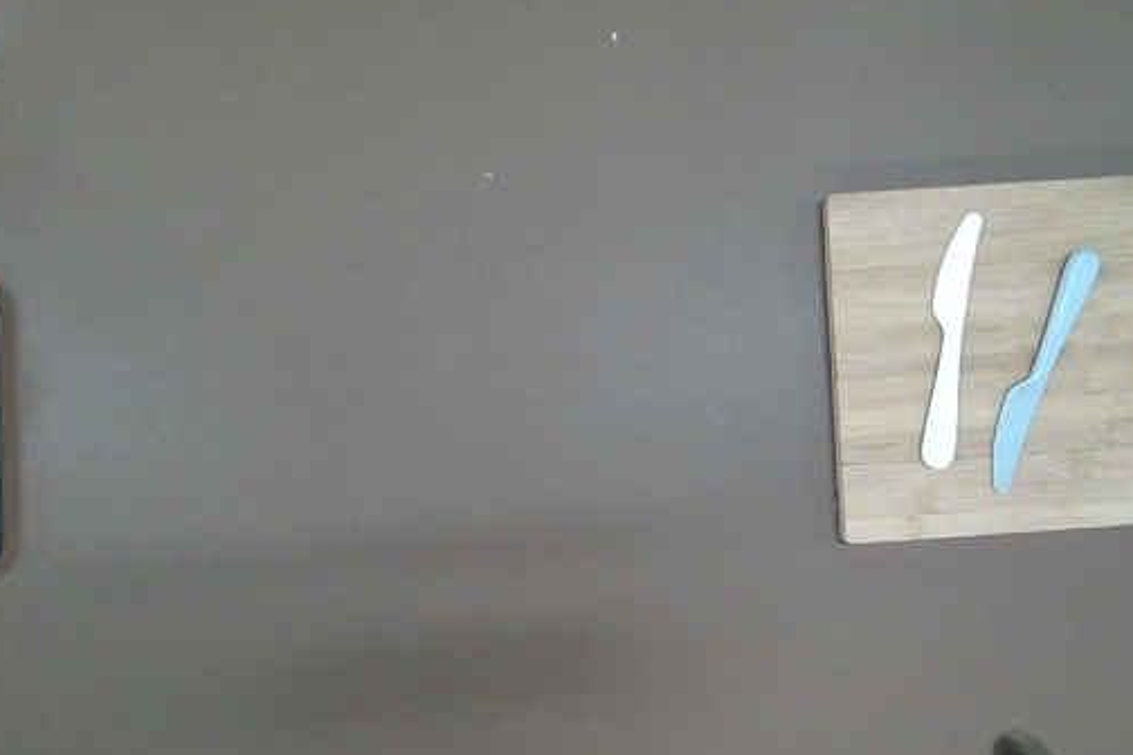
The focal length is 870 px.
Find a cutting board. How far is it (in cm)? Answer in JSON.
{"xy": [1113, 455], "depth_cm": 60.0}
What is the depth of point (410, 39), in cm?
58.3
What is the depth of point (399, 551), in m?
0.608
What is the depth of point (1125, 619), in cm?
61.8
